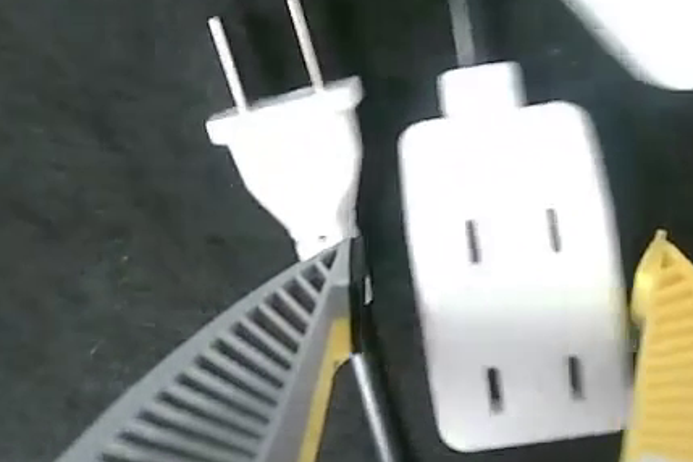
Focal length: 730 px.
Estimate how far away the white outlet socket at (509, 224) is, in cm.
10.9
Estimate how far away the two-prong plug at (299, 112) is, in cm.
12.1
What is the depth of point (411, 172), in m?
0.111
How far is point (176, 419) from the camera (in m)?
0.087
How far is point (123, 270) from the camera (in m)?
0.135
